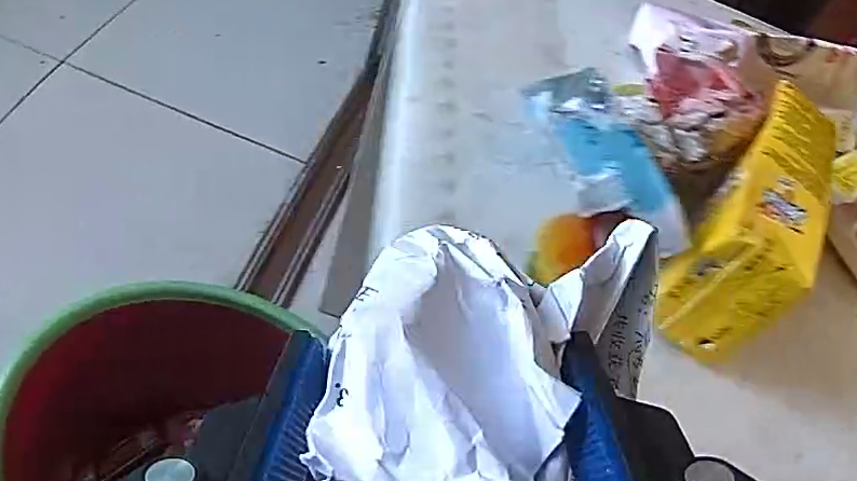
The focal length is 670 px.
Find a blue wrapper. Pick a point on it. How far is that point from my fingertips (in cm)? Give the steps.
Where the fingertips would meet: pixel (438, 361), depth ≈ 13.1 cm
Blue wrapper: pixel (601, 152), depth ≈ 21.0 cm
Forward = object depth − fingertip depth = 21.0 − 13.1 = 7.9 cm
Right of the fingertips ≈ 5.3 cm
Down from the fingertips ≈ -4.6 cm
Total distance = √(forward² + right² + down²) = √(7.9² + 5.3² + (-4.6)²) = 10.6 cm
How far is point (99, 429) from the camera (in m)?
0.447
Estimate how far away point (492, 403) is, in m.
0.096
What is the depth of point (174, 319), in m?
0.413
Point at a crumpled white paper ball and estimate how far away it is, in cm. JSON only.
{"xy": [449, 400], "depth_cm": 9.4}
